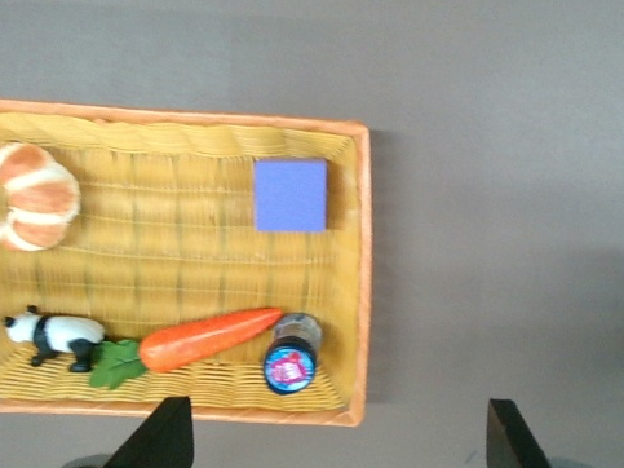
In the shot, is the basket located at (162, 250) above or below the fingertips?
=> Above.
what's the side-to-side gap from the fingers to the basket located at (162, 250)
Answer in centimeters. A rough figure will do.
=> Left 20 cm.
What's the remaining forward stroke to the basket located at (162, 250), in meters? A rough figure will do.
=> 0.34 m.
